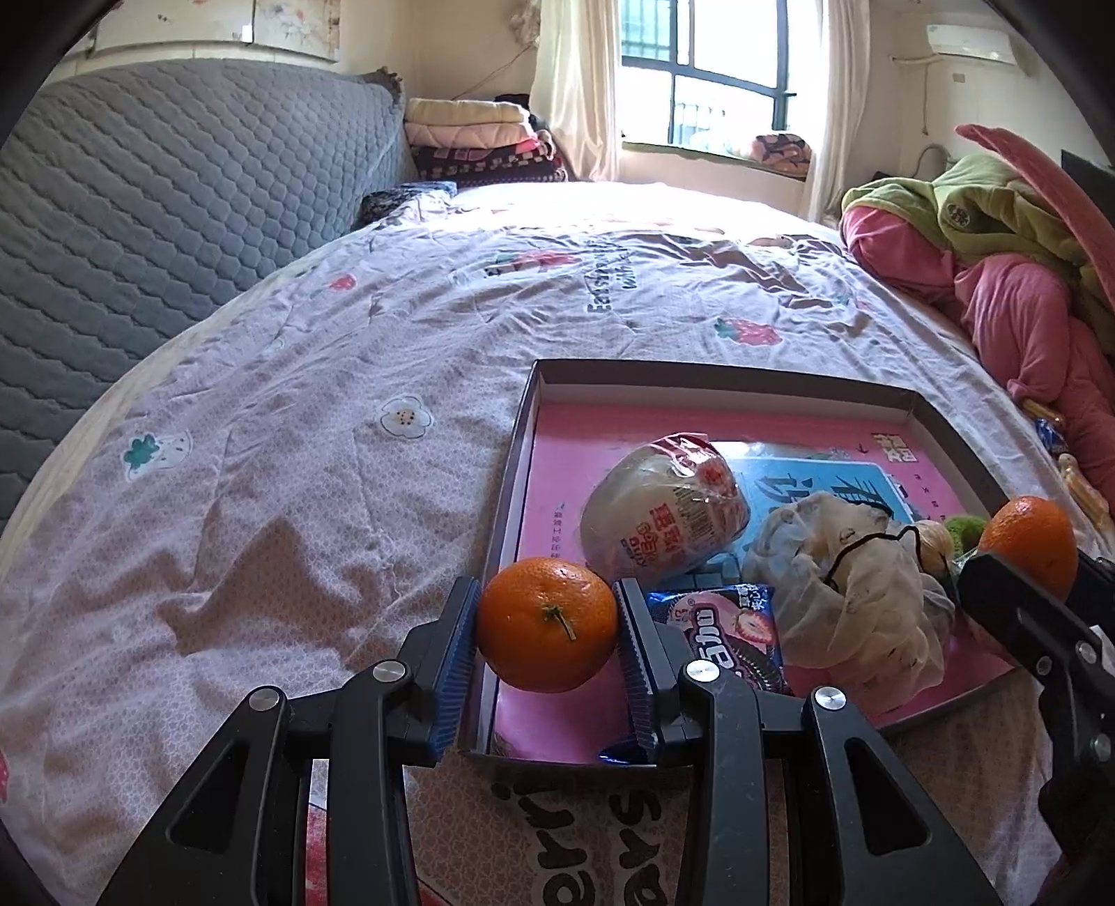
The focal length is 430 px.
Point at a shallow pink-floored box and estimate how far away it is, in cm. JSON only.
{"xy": [519, 446], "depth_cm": 20.8}
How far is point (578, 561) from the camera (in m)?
0.182
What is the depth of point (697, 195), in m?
1.093
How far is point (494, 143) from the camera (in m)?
1.321
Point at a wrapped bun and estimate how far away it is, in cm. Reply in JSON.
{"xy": [663, 516], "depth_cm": 14.6}
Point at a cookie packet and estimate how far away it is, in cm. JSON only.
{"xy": [721, 631], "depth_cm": 12.8}
